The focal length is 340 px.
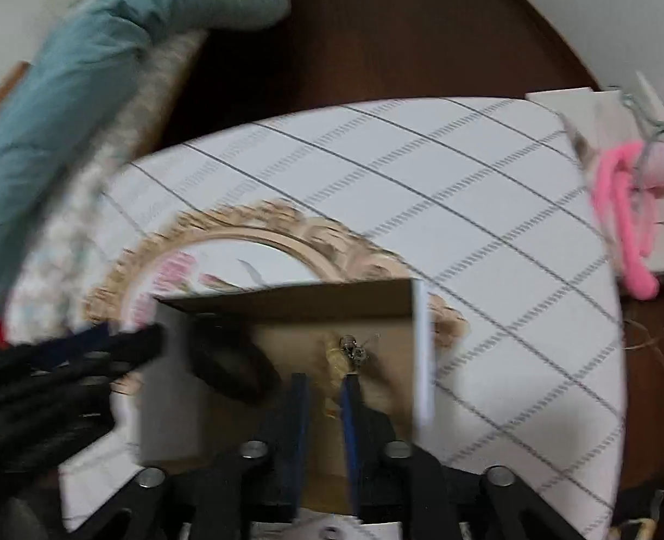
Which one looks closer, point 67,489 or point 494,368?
point 494,368

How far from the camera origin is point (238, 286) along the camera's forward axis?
0.889ft

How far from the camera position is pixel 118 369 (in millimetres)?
116

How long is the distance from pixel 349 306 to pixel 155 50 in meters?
0.716

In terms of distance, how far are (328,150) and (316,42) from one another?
111.1cm

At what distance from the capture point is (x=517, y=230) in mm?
225

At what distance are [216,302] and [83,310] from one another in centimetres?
25.9

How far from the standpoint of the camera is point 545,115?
253 mm

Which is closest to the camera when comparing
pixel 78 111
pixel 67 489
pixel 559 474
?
pixel 559 474

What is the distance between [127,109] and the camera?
463mm

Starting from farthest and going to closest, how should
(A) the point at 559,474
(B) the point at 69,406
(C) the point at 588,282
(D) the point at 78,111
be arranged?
(D) the point at 78,111 → (C) the point at 588,282 → (A) the point at 559,474 → (B) the point at 69,406

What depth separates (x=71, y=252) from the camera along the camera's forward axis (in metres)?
0.364

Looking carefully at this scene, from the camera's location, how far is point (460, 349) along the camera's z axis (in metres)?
0.209

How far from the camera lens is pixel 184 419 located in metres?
0.215

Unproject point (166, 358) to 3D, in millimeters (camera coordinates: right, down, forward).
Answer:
(-116, 61, 209)

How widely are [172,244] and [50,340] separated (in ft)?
0.597

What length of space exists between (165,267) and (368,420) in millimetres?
279

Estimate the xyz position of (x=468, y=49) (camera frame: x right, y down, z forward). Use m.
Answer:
(0.467, -0.765, 0.896)

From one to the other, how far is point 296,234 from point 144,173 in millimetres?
252

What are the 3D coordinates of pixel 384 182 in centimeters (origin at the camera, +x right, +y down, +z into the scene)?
(4.3, -7.2, 26.9)

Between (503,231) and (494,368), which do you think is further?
(503,231)

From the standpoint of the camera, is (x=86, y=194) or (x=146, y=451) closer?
(x=146, y=451)

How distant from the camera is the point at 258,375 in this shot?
0.209 m
